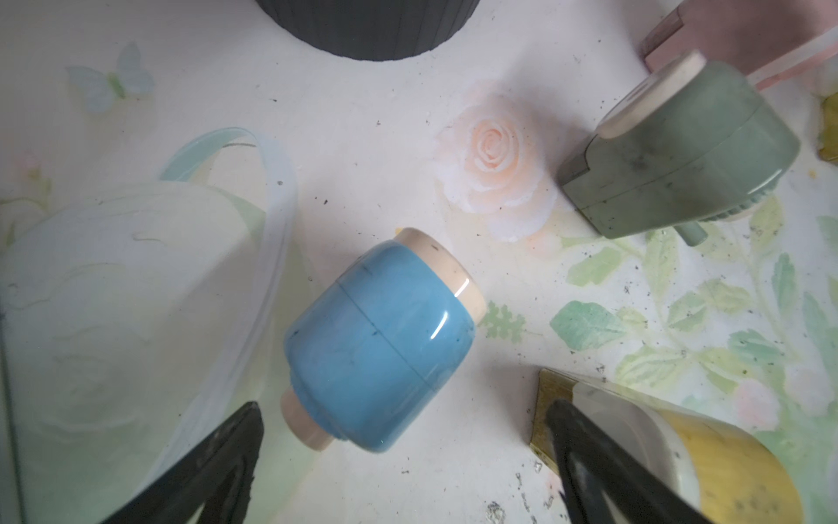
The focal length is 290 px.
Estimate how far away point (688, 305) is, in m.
0.21
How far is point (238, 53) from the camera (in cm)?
18.8
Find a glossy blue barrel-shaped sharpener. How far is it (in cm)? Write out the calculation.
Position in the image: (381, 339)
Edge pixels: (319, 296), (433, 397)
Apparent size = sqrt((433 - 319)^2 + (397 - 296)^2) = 152 px
Physical size: about 5.3 cm
Distance from the camera = focal length * physical size / apparent size = 290 * 5.3 / 152 = 10.1 cm
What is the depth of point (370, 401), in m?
0.10
